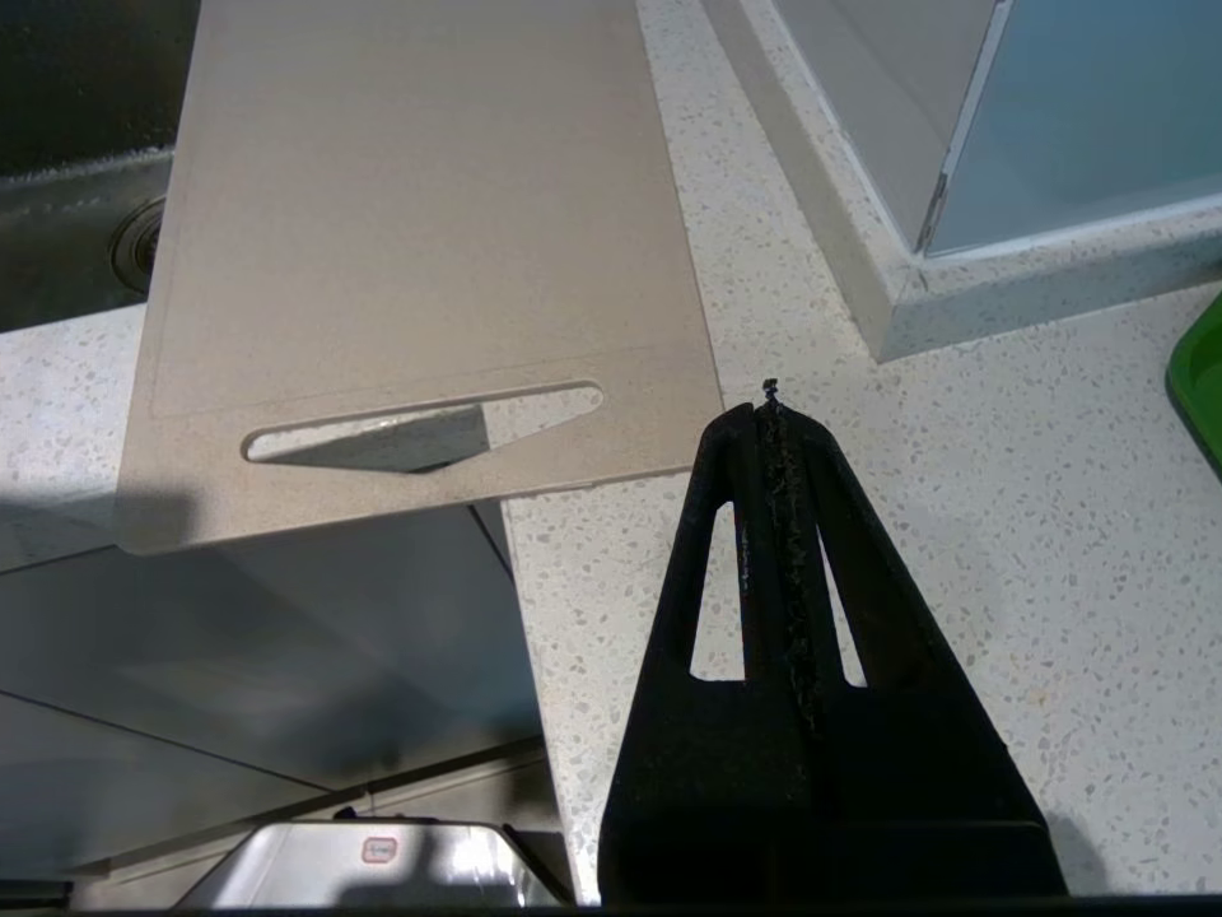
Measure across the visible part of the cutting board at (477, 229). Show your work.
Real span ≈ 26.6 cm
Endpoints: (153, 280), (676, 199)
Span in the image = sqrt((676 - 153)^2 + (280 - 199)^2) = 529 px
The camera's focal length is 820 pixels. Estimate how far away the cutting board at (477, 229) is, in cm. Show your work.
Depth = focal length * real span / span in the image = 820 * 26.6 / 529 = 41.2 cm
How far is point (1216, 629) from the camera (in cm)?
29.0
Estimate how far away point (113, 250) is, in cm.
68.9
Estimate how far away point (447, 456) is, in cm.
36.6
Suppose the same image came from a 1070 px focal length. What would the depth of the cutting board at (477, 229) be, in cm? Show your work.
Depth = focal length * real span / span in the image = 1070 * 26.6 / 529 = 53.8 cm
